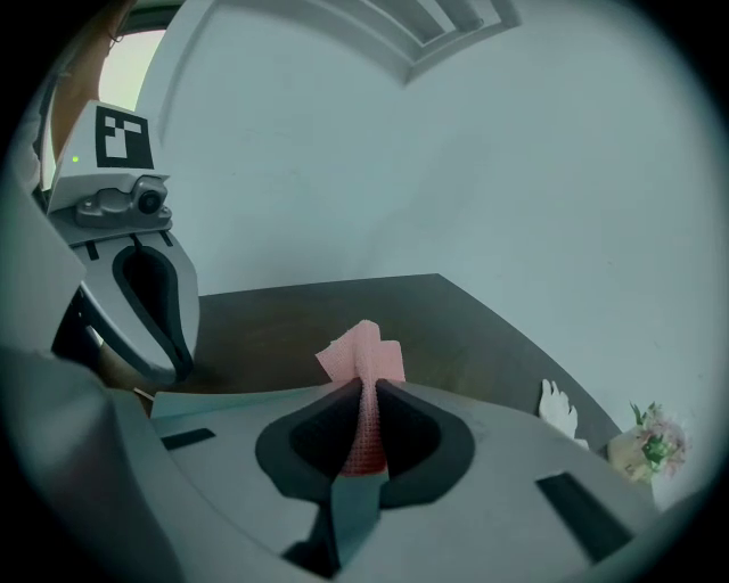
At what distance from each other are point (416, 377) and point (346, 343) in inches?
4.99

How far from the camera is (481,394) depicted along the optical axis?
0.198 m

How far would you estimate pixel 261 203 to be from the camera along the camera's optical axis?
62.2 centimetres

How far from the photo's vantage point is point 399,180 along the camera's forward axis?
716 millimetres

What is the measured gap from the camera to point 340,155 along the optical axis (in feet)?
2.135

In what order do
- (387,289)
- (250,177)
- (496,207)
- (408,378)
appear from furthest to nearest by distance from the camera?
(250,177)
(496,207)
(387,289)
(408,378)

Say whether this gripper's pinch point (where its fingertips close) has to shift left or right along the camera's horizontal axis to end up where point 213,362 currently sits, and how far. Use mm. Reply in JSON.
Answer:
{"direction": "left", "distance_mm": 151}

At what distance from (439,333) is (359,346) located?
0.231m

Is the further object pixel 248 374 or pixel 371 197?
pixel 371 197

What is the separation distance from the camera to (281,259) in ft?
2.559

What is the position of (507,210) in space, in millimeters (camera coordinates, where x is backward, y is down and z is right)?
(-420, -258, 437)

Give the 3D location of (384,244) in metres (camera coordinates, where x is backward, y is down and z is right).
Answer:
(-0.816, -0.235, 0.083)

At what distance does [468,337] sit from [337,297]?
0.271 metres

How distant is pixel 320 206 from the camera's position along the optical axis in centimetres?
73.2

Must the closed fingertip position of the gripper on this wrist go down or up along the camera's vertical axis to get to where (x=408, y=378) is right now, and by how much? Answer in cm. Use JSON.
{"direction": "down", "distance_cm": 5.3}

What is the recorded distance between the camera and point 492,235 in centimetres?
46.9

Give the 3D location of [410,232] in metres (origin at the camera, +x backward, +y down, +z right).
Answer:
(-0.705, -0.256, 0.186)

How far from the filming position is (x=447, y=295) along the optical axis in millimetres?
470

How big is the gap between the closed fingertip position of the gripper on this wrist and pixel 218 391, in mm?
135

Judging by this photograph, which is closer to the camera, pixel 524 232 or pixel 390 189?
pixel 524 232

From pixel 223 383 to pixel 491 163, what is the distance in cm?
81.6

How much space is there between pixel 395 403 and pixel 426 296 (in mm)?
373

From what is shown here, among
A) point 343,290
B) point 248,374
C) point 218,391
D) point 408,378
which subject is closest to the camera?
point 218,391

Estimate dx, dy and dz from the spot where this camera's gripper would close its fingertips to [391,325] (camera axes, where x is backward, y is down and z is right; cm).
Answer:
(-17.7, 0.1, 4.7)

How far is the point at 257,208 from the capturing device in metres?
0.628

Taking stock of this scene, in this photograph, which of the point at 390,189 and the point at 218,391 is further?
the point at 390,189

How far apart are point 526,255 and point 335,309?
0.554 m
